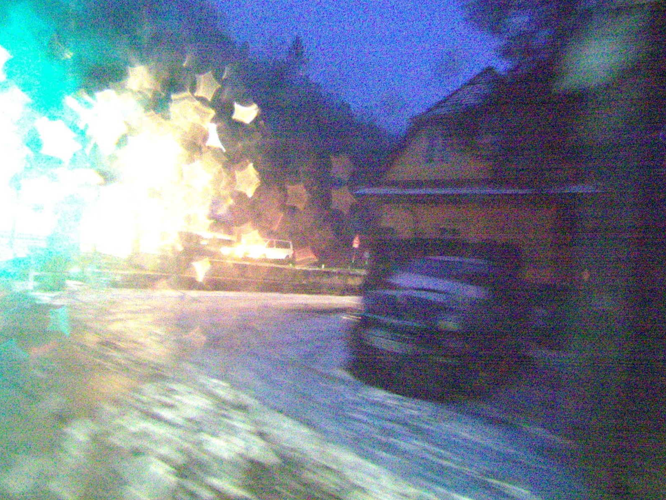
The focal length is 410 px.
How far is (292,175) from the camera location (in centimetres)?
5133

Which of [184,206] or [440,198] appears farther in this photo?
[184,206]

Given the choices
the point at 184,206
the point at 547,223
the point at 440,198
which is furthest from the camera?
the point at 184,206

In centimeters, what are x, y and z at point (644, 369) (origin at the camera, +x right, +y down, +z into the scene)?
(237, 87, 318)

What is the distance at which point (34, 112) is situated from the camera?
8198 mm

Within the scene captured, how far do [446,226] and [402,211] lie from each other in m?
1.52

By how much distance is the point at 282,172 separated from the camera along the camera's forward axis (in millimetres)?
52844

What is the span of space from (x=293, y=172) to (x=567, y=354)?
48.9m

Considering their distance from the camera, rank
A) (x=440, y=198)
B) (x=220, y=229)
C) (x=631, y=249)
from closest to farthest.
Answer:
1. (x=631, y=249)
2. (x=440, y=198)
3. (x=220, y=229)

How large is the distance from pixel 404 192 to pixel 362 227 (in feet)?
72.1

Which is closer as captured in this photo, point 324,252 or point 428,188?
point 428,188

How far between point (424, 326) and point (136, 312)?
6033 mm

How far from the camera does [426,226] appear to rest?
13.2m

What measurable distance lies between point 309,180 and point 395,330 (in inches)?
1849

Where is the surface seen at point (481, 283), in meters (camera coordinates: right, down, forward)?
(1.94, 0.43, 5.42)

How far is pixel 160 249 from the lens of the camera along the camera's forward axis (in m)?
22.8

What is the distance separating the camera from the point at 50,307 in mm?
7537

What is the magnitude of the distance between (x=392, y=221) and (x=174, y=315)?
7.93 meters

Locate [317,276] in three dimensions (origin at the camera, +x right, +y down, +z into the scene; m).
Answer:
(-1.15, 1.82, 29.63)

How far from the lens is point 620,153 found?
2.21m

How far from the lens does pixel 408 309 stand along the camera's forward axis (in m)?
4.87

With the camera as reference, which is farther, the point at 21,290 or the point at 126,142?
the point at 126,142

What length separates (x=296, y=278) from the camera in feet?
90.8
